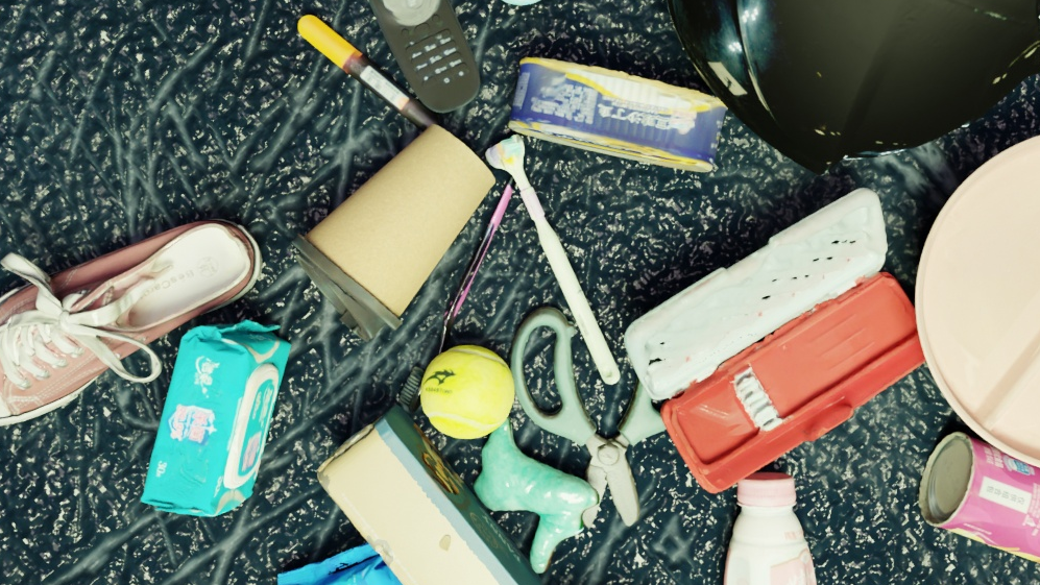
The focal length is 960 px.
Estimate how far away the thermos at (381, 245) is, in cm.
65.9
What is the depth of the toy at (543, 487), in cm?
67.8
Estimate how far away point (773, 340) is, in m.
0.635
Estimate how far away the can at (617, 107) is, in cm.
66.7
